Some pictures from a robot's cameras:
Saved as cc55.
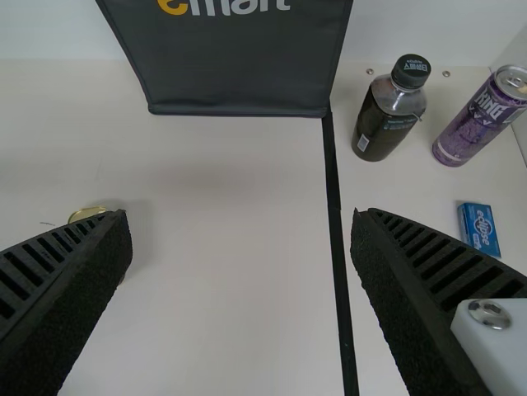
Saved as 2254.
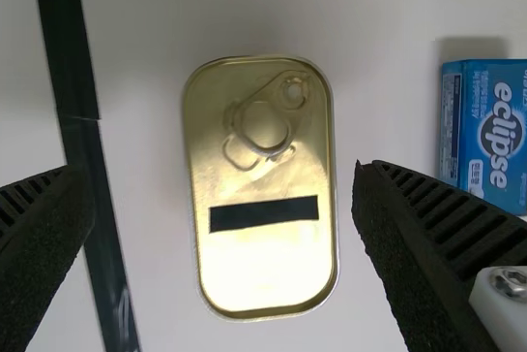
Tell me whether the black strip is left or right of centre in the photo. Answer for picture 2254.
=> Left
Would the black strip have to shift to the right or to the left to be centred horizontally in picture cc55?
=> Left
